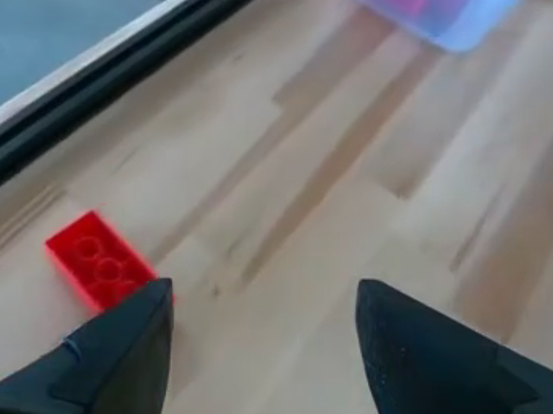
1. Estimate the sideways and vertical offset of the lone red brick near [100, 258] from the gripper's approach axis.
Left: 7.3 cm and down: 5.1 cm
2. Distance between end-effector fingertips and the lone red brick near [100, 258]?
Around 16.1 cm
